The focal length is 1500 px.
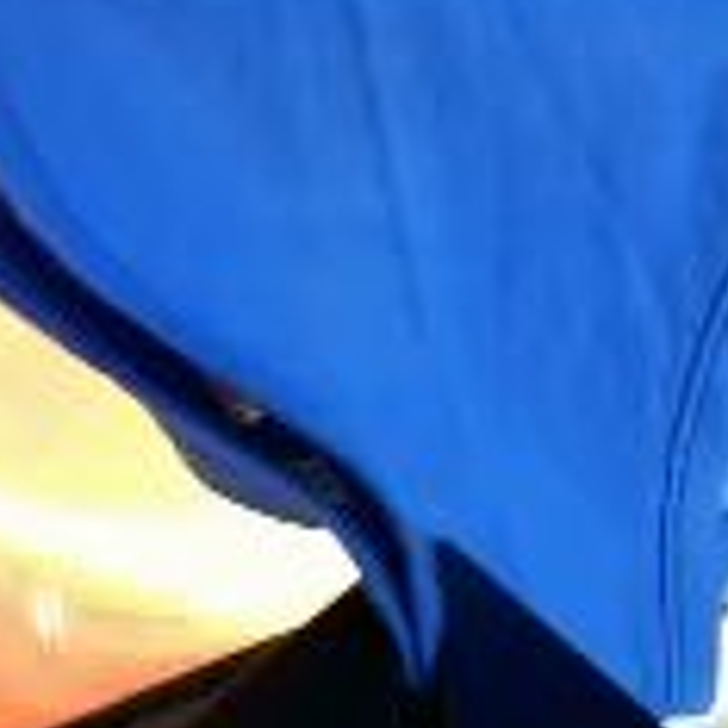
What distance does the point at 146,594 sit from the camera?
0.228 m

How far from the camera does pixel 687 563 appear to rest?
23.5cm

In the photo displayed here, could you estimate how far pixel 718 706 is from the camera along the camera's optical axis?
9.93 inches

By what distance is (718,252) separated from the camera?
22.0 centimetres

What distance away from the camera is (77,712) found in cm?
23.2

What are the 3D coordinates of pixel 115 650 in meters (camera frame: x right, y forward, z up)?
(-0.038, 0.229, -0.044)

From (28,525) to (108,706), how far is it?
33 millimetres

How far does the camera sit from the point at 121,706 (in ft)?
0.763

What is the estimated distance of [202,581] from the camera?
0.749 ft

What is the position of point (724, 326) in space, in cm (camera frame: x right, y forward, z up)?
(5.4, 22.4, 0.6)

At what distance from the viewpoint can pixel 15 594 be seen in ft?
0.734

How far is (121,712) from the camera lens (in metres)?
0.233

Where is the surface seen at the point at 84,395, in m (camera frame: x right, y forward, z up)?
(-0.040, 0.215, -0.004)
